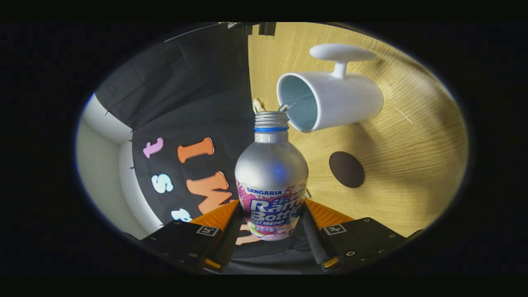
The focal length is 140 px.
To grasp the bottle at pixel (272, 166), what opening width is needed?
5.7 cm

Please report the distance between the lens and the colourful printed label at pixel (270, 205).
9.8 cm

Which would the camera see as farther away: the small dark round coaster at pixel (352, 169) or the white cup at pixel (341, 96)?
The small dark round coaster

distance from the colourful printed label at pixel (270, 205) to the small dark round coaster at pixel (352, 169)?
14.0 cm

